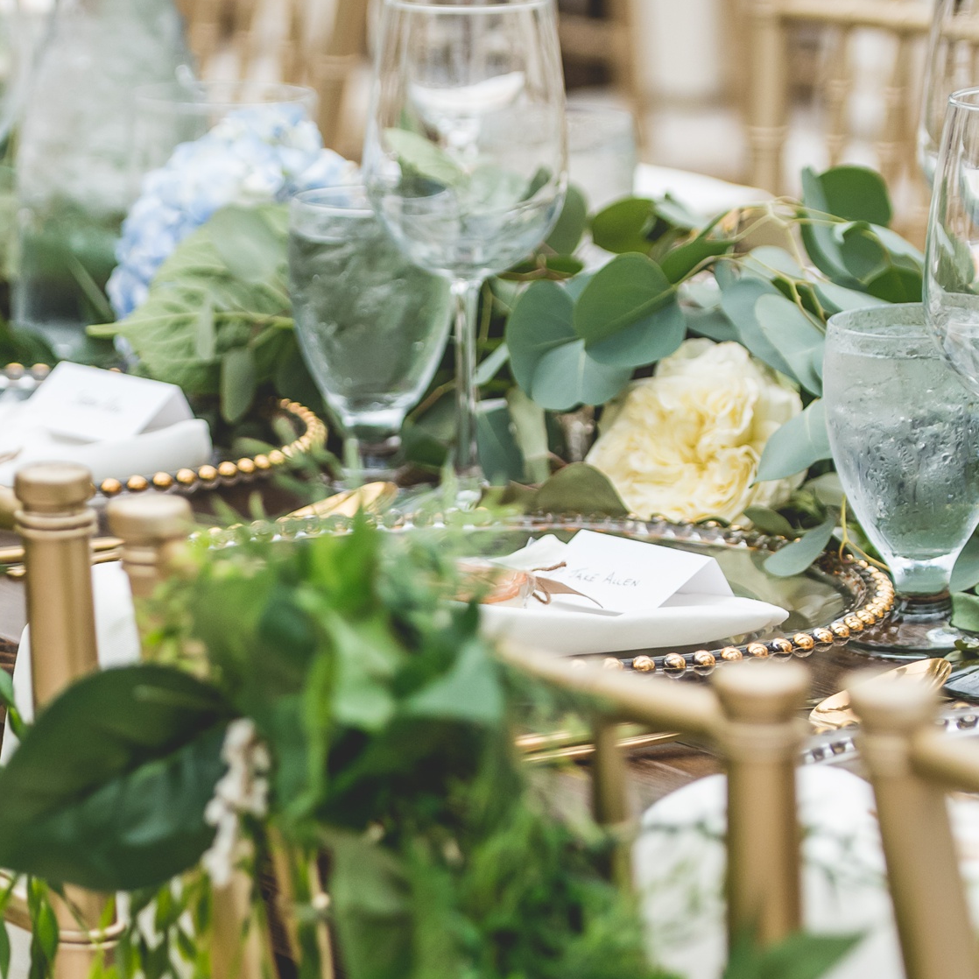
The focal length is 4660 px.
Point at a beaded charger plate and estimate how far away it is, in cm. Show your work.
Position in the image: (738, 556)
Endpoints: (383, 518), (889, 616)
Apparent size = sqrt((889 - 383)^2 + (616 - 518)^2) = 515 px
Real size ≈ 23.9 cm
Distance from the camera = focal length * real size / apparent size = 4660 * 23.9 / 515 = 216.3 cm
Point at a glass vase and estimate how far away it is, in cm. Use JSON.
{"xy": [96, 59], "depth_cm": 262.2}
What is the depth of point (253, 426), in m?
2.468
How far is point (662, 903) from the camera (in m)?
1.689
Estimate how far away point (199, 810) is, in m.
1.740
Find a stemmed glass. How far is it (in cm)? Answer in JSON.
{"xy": [470, 148], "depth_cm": 224.9}
